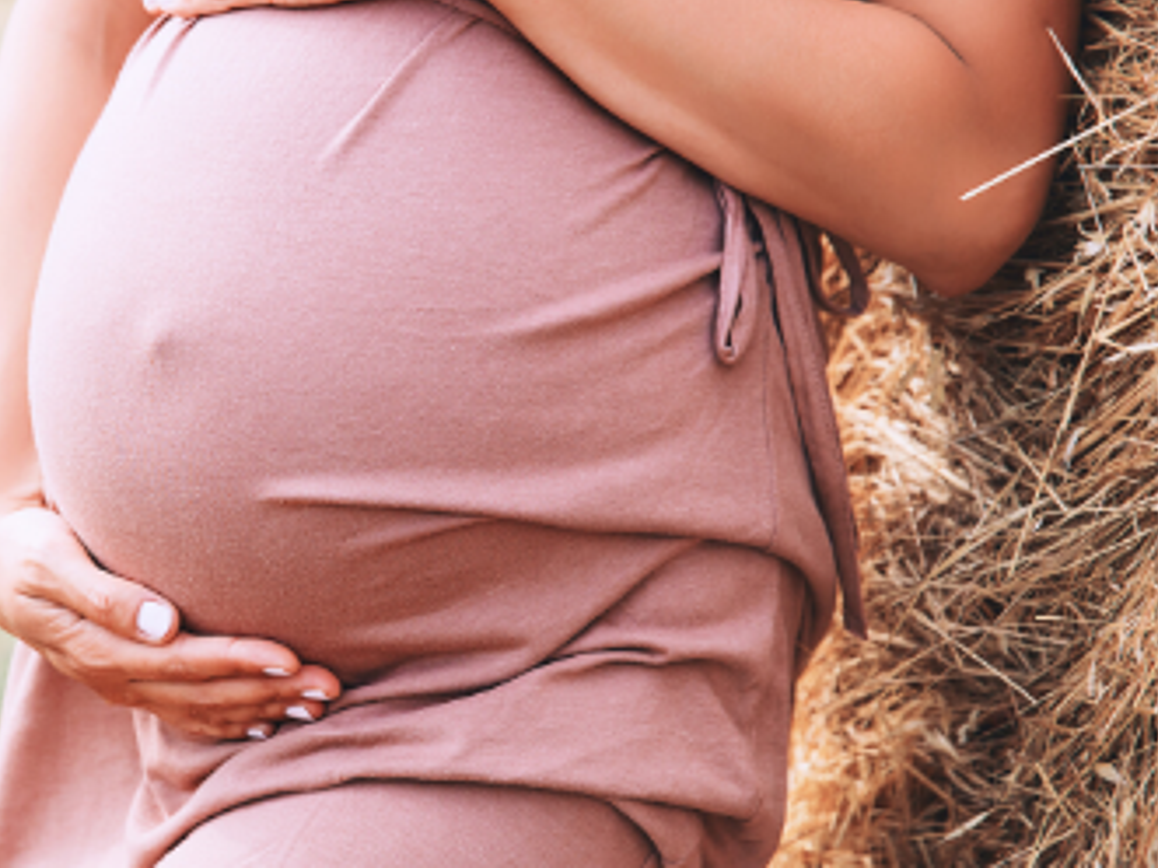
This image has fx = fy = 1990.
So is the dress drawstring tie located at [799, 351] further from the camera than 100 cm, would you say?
no
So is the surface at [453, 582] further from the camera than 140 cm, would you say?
no
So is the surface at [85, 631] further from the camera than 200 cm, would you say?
no
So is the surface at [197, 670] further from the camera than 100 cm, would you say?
no
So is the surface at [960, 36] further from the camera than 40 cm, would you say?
yes
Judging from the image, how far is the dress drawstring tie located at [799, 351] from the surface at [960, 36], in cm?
It comes to 13.9 cm.
